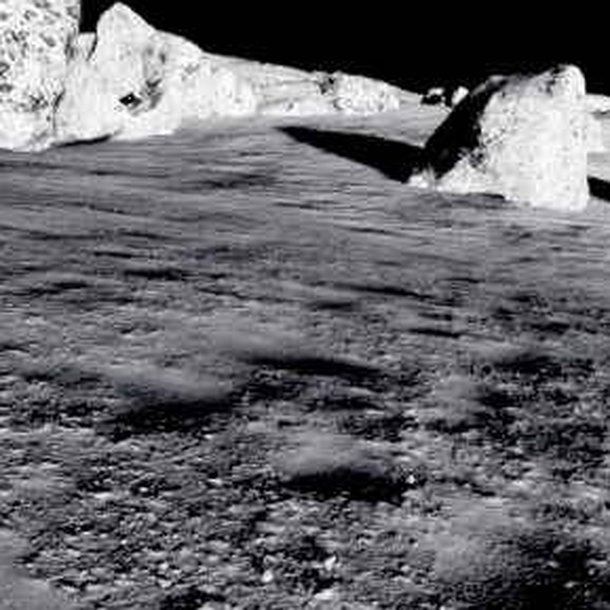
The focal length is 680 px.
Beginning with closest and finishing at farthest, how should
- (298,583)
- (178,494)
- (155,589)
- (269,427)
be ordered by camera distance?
(155,589) → (298,583) → (178,494) → (269,427)

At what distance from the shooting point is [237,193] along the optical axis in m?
19.1

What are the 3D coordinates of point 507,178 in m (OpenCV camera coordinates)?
(6.56, -4.35, 24.14)

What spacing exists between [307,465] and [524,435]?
193 centimetres

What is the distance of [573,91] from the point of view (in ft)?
78.0

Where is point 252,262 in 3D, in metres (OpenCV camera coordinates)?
(-0.83, -0.64, 9.88)

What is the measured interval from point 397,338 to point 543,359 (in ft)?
4.95

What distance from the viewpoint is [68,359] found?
4.70 m

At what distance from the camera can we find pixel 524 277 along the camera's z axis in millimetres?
13043

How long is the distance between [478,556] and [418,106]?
4766 cm

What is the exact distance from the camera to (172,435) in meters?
3.90

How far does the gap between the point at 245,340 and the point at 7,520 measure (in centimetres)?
340

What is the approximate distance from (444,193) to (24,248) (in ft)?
61.6

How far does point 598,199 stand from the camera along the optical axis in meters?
27.6

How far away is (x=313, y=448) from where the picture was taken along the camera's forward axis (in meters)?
4.17

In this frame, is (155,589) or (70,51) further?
(70,51)

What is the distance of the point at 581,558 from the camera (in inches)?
143

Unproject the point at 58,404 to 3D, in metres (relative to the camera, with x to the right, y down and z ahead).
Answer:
(-1.52, 0.60, 3.97)

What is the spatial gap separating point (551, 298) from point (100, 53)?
4195cm

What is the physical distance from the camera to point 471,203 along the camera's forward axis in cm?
2321

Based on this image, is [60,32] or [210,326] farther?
[60,32]

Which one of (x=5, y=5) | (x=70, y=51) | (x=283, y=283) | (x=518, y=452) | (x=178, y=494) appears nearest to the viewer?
(x=178, y=494)

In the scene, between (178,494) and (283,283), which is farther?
(283,283)
